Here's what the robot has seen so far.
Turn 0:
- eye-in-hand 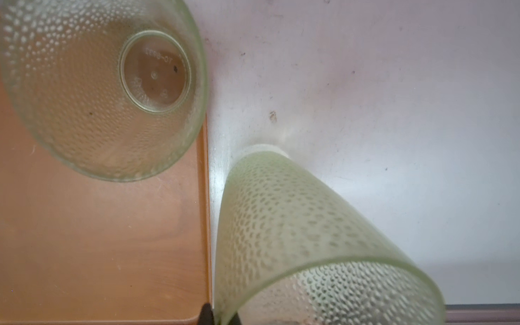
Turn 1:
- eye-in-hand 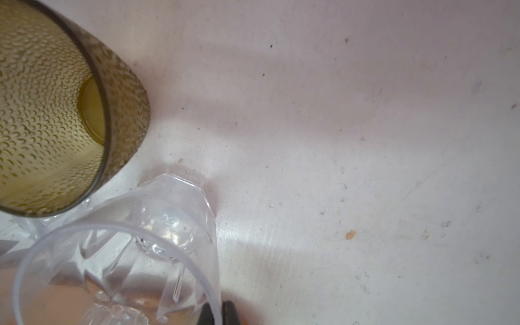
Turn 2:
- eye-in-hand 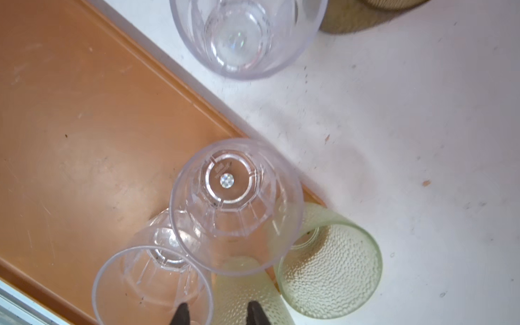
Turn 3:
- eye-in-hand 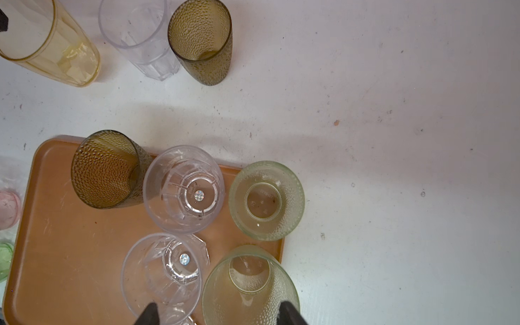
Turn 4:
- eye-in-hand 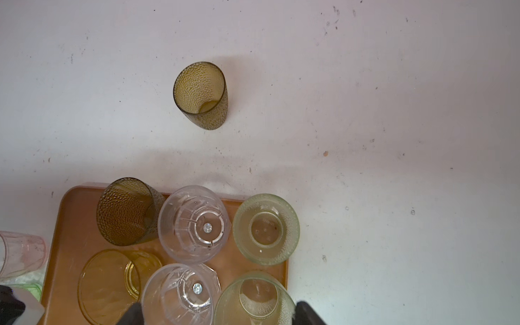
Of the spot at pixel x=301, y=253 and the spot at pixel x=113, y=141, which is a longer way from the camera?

the spot at pixel x=113, y=141

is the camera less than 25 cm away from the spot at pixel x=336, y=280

nope

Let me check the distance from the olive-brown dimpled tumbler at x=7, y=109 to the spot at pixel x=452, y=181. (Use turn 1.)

26.0 cm

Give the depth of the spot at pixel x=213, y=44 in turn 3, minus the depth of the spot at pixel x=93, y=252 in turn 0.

15.2 cm

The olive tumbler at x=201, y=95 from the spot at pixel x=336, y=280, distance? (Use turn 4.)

31.6 cm

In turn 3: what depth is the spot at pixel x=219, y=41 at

33.0 cm

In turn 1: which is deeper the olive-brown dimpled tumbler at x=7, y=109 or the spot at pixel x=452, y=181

the spot at pixel x=452, y=181

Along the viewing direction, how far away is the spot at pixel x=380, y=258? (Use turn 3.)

30.9 cm

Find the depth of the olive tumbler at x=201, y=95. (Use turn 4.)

37.6 cm

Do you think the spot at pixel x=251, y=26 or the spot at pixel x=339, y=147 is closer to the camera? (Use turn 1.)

the spot at pixel x=251, y=26

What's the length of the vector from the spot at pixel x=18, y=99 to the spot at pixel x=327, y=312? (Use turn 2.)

31.6 cm

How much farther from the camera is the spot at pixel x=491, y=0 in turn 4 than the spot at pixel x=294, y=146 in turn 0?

23.0 cm

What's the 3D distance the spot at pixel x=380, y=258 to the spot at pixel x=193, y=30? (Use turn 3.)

35.1 cm

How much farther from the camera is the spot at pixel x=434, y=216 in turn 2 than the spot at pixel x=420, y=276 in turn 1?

8.1 cm

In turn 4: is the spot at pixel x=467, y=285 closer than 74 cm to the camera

yep

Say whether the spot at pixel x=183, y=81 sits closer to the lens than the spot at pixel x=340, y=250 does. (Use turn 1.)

yep

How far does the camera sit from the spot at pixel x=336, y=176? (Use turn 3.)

32.3 cm

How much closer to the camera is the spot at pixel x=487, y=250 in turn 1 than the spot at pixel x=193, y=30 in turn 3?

10.8 cm

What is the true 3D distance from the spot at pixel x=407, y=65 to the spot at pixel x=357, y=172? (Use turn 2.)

9.7 cm

